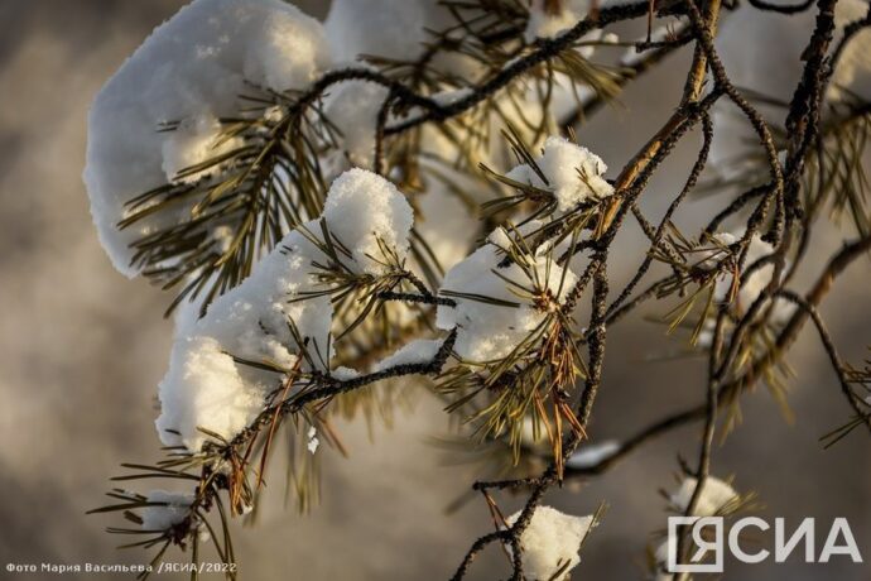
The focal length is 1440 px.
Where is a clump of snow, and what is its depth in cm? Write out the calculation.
Location: (273, 316)
Opposite edges: (164, 442), (391, 185)
Size in the image = sqrt((391 - 164)**2 + (442 - 185)**2) = 343 px
Real size ~ 19.0 cm
Distance = focal length * real size / size in the image = 1440 * 19.0 / 343 = 79.8 cm
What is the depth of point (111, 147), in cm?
98.6
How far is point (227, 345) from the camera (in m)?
0.800
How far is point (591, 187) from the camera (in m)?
0.759
